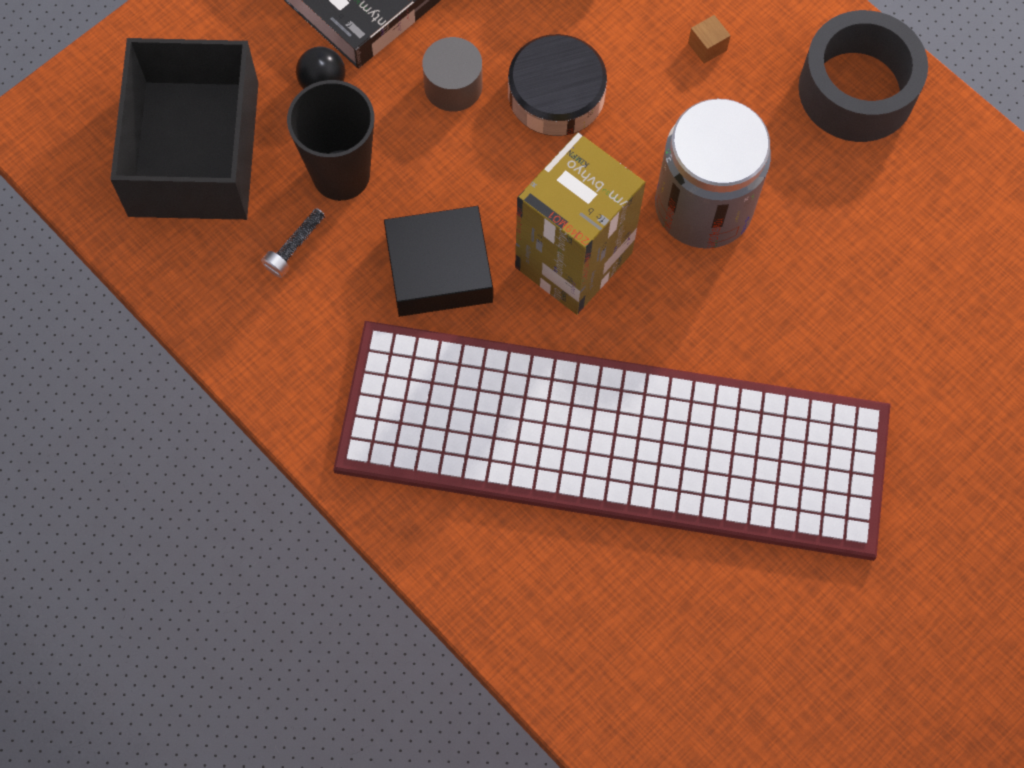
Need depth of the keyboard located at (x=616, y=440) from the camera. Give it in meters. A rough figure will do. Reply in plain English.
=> I'd estimate 1.3 m.
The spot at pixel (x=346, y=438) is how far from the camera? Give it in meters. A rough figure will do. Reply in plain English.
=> Roughly 1.3 m from the viewpoint.
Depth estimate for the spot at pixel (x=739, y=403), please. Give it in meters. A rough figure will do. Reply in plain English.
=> 1.3 m or so.
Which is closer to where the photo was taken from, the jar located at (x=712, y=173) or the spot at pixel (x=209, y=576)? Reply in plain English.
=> The jar located at (x=712, y=173) is nearer.
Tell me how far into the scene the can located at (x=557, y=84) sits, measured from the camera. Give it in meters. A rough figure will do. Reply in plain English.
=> Its depth is about 1.4 m.
